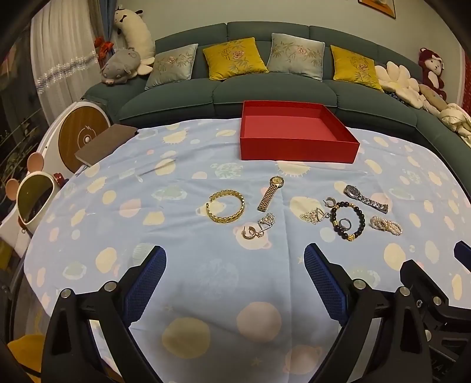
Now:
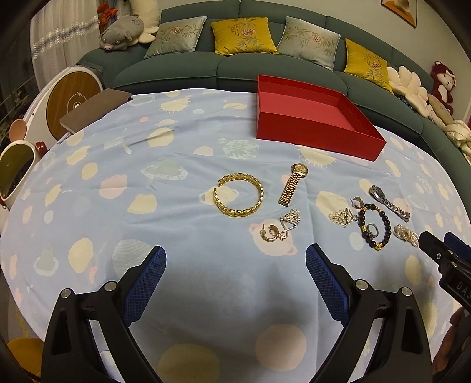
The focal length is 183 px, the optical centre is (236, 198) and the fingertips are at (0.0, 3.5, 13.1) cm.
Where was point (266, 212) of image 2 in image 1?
[247, 217]
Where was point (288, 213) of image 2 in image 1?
[265, 217]
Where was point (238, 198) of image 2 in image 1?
[225, 209]
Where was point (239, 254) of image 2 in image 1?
[225, 249]
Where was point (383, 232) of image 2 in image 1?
[357, 225]
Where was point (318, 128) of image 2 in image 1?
[293, 143]
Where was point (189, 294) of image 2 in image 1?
[187, 280]
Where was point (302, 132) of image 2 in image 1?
[280, 149]
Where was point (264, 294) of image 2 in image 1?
[244, 278]
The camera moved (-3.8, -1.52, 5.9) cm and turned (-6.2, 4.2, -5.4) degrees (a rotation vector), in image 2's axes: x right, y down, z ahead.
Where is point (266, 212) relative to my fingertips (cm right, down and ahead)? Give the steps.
In image 1: (247, 217)
Lens distortion: small
Corrected for the turn = (247, 217) rotated by (6.2, -4.2, 5.4) degrees = (233, 197)
Disparity in x = 233 − 266 = -33 px
Pixels from centre = 233 − 236 = -3 px
Depth = (focal length × move right − pixels from centre × move ahead) ÷ disparity = (183 × (-3.8) − (-3) × 5.9) ÷ (-33) = (-695.4 − (-17.7)) ÷ (-33) = -677.7 ÷ (-33) = 20.5 cm
Right of the camera = (x − centre x) × depth ÷ focal length = (266 − 236) × 20.5 ÷ 183 = 3.4 cm
Down from the camera = (y − centre y) × depth ÷ focal length = (212 − 198) × 20.5 ÷ 183 = 1.6 cm
From the fingertips = (right, down, depth) − fingertips = (3.4, 1.6, 20.5) − (0.0, 3.5, 13.1) = (3.4, -1.9, 7.4) cm
Between the fingers? no
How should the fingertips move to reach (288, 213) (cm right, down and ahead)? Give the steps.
In image 1: (265, 217)
Lens distortion: small
Corrected for the turn = (265, 217) rotated by (6.2, -4.2, 5.4) degrees = (250, 199)
Disparity in x = 250 − 288 = -38 px
Pixels from centre = 250 − 236 = 14 px
Depth = (focal length × move right − pixels from centre × move ahead) ÷ disparity = (183 × (-3.8) − 14 × 5.9) ÷ (-38) = (-695.4 − 82.6) ÷ (-38) = -778 ÷ (-38) = 20.5 cm
Right of the camera ≈ 6.1 cm
Down from the camera ≈ 1.8 cm
From the fingertips = (right, down, depth) − fingertips = (6.1, 1.8, 20.5) − (0.0, 3.5, 13.1) = (6.1, -1.7, 7.4) cm
Between the fingers? no
